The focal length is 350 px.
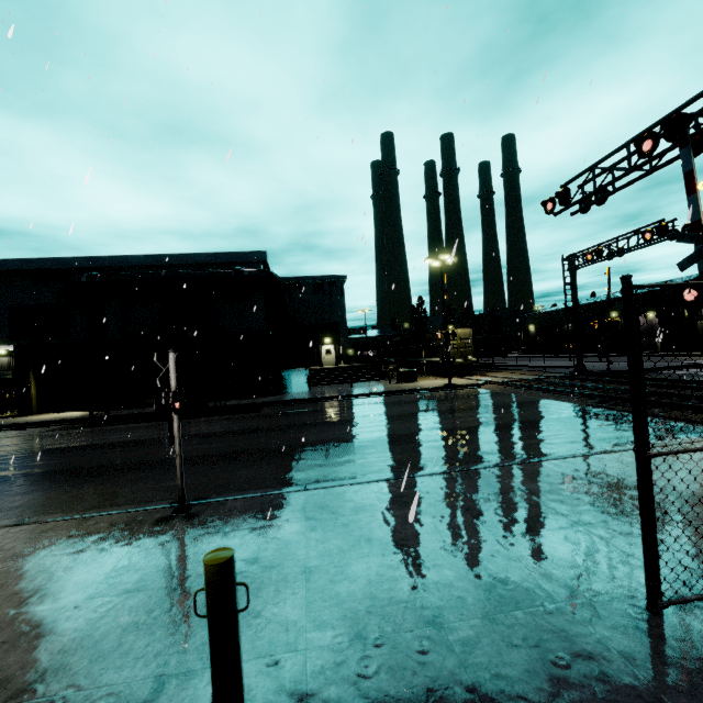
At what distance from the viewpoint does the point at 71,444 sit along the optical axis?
47.3ft

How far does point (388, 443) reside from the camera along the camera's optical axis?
1095 centimetres

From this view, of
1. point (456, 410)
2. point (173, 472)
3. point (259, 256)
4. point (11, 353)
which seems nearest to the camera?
point (173, 472)

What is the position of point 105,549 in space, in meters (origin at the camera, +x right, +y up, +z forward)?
(-3.56, -2.88, 5.10)

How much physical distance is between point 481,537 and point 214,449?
9.47 m

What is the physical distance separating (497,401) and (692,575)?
576 inches

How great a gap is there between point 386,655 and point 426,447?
24.3 ft

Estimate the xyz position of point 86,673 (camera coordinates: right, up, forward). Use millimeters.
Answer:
(-2273, -2762, 3012)

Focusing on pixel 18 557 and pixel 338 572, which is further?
pixel 18 557

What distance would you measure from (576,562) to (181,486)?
6045 mm

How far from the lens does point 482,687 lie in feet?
8.67

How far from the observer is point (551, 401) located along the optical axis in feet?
53.5

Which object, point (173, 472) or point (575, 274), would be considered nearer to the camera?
point (173, 472)

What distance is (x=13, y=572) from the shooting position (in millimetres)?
4668

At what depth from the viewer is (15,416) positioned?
2405 cm

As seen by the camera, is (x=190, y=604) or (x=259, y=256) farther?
(x=259, y=256)

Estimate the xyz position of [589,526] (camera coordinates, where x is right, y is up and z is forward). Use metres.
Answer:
(3.23, -2.38, 4.77)

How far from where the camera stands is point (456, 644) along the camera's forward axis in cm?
304

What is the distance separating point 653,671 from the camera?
2.67 m

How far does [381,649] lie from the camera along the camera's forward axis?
3.04 metres

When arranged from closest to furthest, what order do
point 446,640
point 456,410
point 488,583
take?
point 446,640 < point 488,583 < point 456,410

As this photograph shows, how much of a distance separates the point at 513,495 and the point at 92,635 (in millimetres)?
5817

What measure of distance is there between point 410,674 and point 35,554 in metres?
5.59
